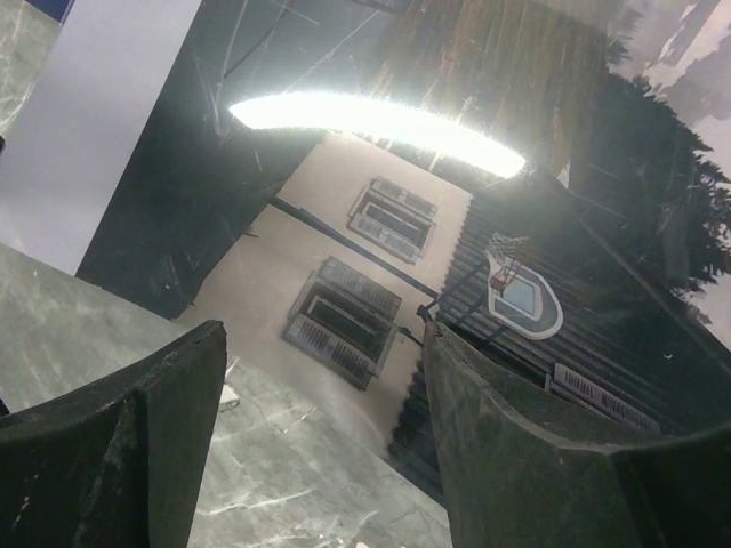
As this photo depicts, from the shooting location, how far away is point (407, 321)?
0.161 m

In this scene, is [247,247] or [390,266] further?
[247,247]

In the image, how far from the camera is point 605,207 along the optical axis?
0.134m

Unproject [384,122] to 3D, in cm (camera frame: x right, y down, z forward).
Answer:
(0.6, -4.8, 15.9)

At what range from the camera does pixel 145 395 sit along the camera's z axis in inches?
3.45

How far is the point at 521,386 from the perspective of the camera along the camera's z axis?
0.096 metres

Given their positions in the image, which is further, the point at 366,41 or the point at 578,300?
the point at 366,41

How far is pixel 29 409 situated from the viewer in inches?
3.14

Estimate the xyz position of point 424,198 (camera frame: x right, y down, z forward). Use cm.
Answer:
(1.8, -2.4, 15.5)

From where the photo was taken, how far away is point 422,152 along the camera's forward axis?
0.154m

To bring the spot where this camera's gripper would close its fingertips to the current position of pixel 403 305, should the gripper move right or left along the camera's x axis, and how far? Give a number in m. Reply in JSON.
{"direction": "right", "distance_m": 0.025}

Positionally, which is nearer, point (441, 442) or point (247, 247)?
point (441, 442)

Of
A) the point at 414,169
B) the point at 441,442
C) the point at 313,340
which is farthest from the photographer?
the point at 313,340

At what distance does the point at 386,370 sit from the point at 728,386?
9.2 cm

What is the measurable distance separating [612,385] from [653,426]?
1.4 cm

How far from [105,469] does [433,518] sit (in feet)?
0.393

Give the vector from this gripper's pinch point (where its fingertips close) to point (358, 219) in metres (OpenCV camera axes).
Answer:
(0.010, -0.036, 0.017)

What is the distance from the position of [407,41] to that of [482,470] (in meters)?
0.126

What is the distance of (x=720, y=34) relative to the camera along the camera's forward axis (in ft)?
0.399

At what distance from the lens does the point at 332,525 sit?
179mm

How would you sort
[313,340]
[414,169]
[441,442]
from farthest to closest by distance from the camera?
[313,340] > [414,169] > [441,442]

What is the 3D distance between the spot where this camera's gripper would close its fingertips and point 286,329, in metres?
0.037

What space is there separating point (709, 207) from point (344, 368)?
115 mm

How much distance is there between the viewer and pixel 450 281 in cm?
15.3

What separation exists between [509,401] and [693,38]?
0.104 meters

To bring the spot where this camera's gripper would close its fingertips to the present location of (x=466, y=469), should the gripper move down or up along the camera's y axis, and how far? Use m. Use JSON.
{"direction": "down", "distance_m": 0.021}

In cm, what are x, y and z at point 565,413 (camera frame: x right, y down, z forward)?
(3.2, 2.3, 8.1)
